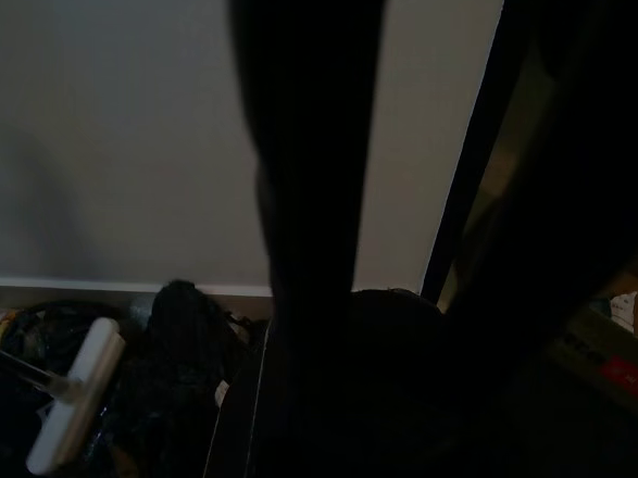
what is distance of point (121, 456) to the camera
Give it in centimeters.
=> I'd say 59.3 cm.
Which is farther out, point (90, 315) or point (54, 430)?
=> Point (90, 315), it's more distant.
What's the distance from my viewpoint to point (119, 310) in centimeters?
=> Roughly 80.0 cm.
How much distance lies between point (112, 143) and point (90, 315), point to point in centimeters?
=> The distance is about 40.2 cm.
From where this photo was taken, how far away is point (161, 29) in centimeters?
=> Approximately 40.2 cm.
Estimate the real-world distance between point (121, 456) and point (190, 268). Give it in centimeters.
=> They're about 28.5 cm apart.
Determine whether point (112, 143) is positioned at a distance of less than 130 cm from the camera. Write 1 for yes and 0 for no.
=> 1
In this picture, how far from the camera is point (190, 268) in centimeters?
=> 72.4 cm, roughly.
